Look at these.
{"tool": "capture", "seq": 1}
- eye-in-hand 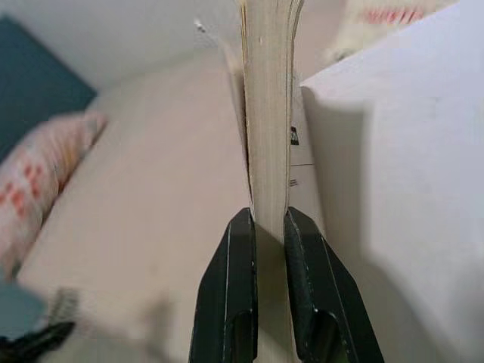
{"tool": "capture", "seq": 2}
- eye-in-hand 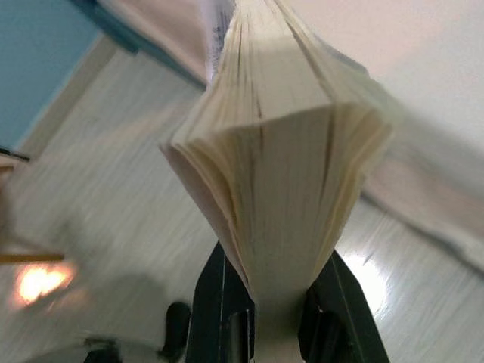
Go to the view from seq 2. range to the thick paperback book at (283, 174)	57 millimeters
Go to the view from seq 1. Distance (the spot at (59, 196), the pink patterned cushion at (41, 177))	81 millimeters
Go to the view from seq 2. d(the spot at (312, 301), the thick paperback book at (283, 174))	31 millimeters
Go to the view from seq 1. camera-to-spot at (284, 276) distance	96 millimeters
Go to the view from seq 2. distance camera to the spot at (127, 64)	896 millimeters
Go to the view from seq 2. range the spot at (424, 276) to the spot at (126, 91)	874 millimeters
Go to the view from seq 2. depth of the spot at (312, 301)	67 millimeters
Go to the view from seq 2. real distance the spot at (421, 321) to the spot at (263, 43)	695 millimeters
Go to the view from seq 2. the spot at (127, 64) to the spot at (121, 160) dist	295 millimeters
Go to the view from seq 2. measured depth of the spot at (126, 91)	877 millimeters
